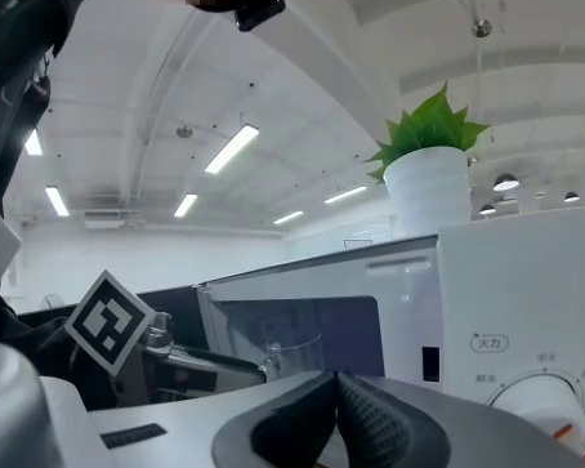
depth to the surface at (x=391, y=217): 555 cm
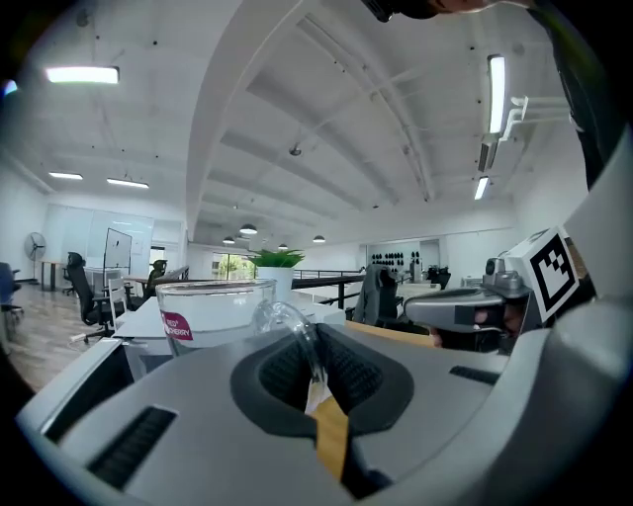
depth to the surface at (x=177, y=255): 404 cm
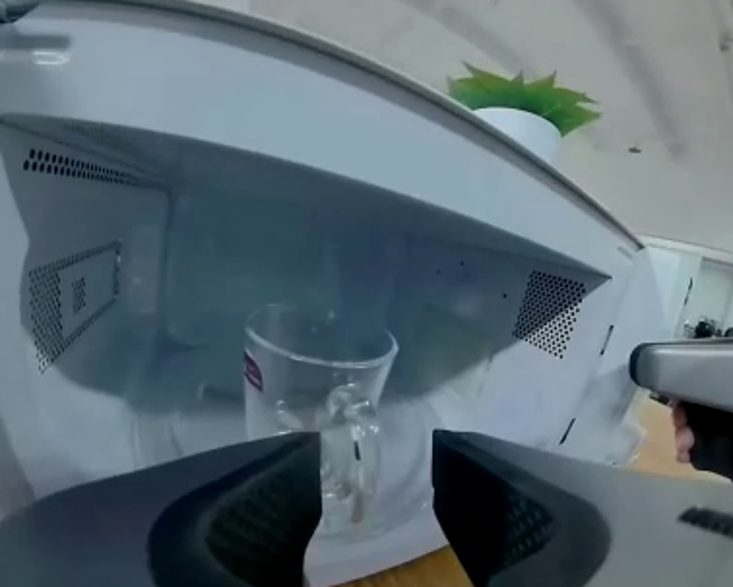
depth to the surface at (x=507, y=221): 11 cm
